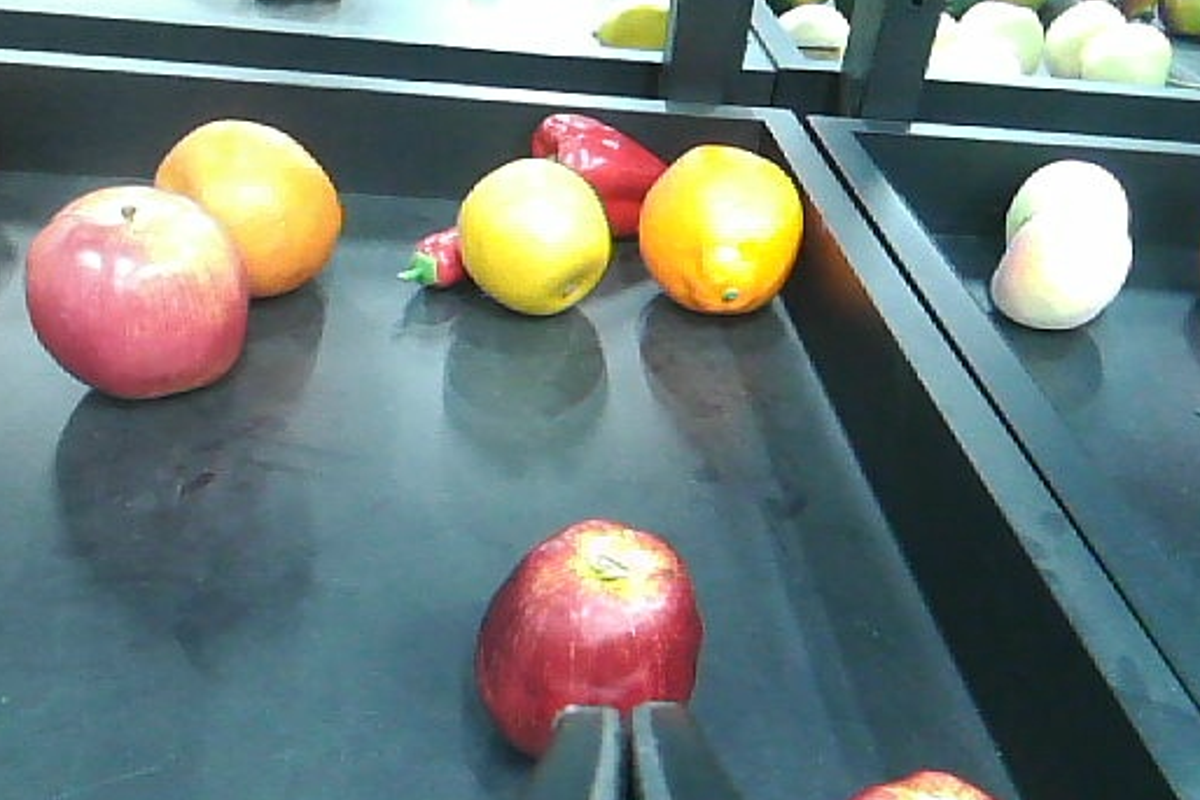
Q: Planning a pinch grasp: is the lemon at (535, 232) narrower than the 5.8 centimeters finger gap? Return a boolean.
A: false
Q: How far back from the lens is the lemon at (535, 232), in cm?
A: 61.5
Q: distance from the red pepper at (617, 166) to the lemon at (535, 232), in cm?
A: 13.5
